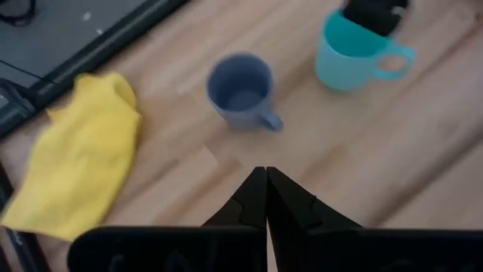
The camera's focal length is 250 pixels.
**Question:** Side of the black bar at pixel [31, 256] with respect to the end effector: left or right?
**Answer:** left

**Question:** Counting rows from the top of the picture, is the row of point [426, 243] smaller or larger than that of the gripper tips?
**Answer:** larger

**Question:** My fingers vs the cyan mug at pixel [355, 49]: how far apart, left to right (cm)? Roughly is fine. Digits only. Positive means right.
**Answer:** +15

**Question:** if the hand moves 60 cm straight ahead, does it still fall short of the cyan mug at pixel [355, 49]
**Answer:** nope

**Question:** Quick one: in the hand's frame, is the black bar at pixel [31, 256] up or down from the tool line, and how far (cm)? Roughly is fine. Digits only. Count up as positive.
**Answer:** -24

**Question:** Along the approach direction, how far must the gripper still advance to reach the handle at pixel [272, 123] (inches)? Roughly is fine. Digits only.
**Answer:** 8

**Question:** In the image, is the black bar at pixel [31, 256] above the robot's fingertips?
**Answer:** nope

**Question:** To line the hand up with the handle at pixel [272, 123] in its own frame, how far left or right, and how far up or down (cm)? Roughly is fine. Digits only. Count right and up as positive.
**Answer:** (+3, -3)

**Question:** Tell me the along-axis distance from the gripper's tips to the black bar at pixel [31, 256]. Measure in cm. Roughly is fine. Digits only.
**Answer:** 19

